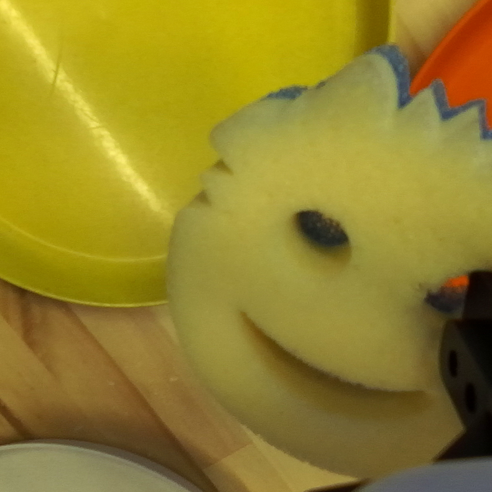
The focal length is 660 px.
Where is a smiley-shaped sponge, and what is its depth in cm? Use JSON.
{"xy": [371, 198], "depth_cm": 14.0}
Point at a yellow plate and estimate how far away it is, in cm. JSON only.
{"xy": [39, 83], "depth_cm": 30.6}
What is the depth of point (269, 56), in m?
0.289
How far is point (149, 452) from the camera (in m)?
0.369
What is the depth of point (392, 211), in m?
0.140
